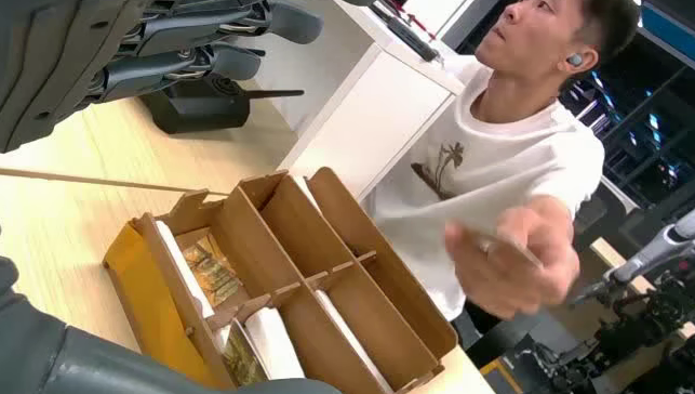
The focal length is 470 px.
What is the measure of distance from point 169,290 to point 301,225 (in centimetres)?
12.4

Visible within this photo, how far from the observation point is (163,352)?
1.043 feet

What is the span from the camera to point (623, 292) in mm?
2011

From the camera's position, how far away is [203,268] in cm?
37.2

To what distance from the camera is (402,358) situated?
13.85 inches

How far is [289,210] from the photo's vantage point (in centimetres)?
40.4

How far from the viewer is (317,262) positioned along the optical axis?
39.0 centimetres

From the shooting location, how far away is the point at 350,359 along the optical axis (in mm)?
329

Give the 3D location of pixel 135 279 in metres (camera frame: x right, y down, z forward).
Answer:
(-0.158, 0.061, 0.336)

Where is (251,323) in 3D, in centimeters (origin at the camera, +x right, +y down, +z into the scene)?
(-7.1, 9.2, 33.6)

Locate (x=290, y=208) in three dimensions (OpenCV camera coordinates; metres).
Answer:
(-0.050, 0.010, 0.403)

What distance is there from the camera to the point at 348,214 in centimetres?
40.9

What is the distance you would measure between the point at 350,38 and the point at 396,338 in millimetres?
527

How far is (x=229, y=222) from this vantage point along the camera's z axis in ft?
1.252
